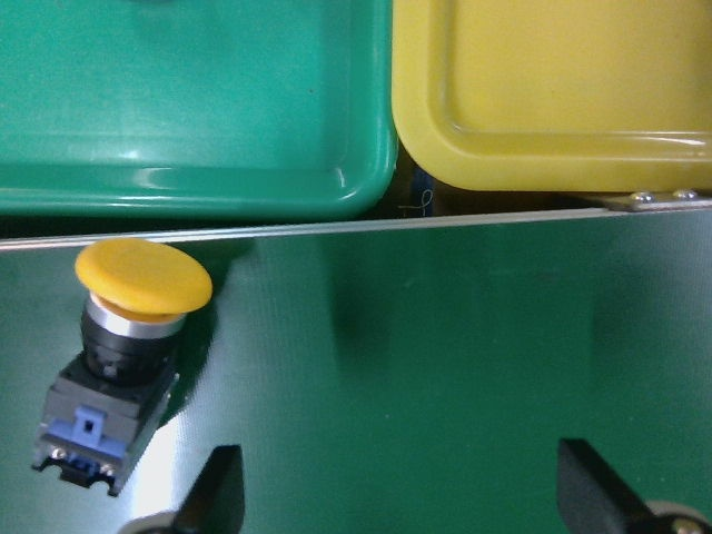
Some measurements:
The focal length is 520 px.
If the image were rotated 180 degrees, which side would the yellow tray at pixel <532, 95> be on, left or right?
left
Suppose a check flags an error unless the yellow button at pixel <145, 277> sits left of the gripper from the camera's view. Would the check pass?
yes
